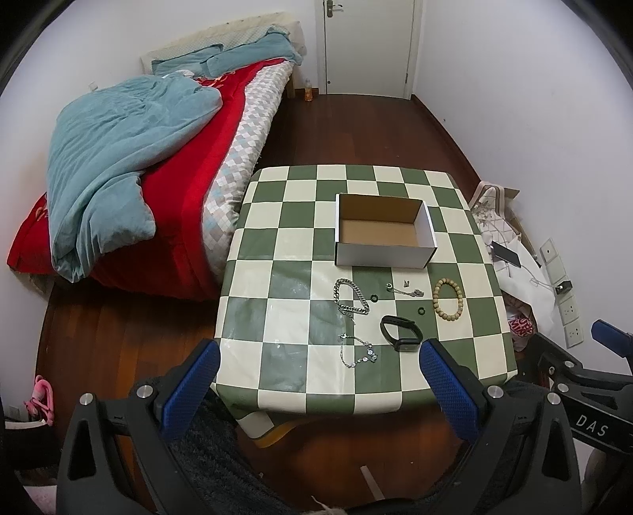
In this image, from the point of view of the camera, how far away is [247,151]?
2.164 feet

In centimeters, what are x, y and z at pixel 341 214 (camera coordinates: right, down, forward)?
(4.6, -11.0, 48.4)

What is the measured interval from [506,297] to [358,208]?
65.5 centimetres

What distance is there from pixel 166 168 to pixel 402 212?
63.3 centimetres

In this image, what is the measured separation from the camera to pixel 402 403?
0.318 m

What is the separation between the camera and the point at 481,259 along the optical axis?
440mm

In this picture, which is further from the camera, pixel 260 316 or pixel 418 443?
pixel 418 443

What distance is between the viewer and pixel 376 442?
612 millimetres

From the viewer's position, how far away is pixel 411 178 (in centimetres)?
56.7

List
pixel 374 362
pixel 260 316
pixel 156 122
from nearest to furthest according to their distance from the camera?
pixel 374 362
pixel 260 316
pixel 156 122

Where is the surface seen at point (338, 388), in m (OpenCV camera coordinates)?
(0.030, 0.180, 0.333)

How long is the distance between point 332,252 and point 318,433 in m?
0.577

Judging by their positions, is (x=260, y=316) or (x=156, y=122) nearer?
(x=260, y=316)

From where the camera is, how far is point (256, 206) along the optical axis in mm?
525

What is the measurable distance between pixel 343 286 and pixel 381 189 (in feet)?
0.899

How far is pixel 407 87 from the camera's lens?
5.784 feet

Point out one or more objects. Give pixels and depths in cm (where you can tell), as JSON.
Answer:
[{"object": "green-and-cream checked table", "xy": [277, 357], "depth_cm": 36.0}, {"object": "closed door", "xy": [368, 44]}, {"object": "thick silver chain", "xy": [350, 297]}, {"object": "wooden bead bracelet", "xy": [448, 299]}, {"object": "thin silver chain", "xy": [358, 351]}, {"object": "empty white cardboard box", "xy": [383, 232], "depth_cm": 47.7}]

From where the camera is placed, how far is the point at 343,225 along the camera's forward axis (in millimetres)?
486
